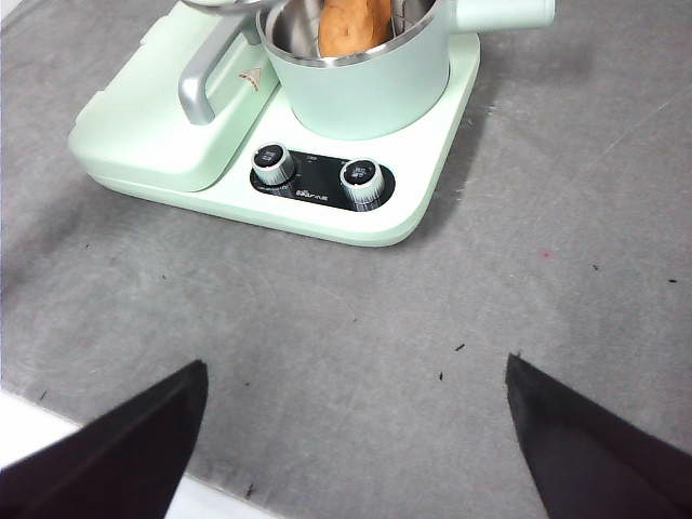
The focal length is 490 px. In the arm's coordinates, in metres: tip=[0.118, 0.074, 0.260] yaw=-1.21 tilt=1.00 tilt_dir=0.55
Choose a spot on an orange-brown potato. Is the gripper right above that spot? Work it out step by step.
Orange-brown potato: pixel (354, 26)
Spot straight below the gripper: (456, 512)
Offset right in the picture ≈ -0.029 m
Offset up in the picture ≈ 0.331 m
Picture right, in the arm's axes = (cos(yaw), sin(yaw)) = (cos(-1.21), sin(-1.21)) = (0.353, -0.936)
Picture up, in the arm's axes = (-sin(yaw), cos(yaw)) = (0.936, 0.353)
Move = offset right × picture right + offset up × picture up = -0.029 × (0.353, -0.936) + 0.331 × (0.936, 0.353) = (0.300, 0.144) m
Target = tip + move = (0.118, 0.074) + (0.300, 0.144) = (0.418, 0.218) m
Distance to move = √(0.300² + 0.144²) = 0.333 m
Lined up (within 0.02 m)? 0.333 ≥ 0.02, so no
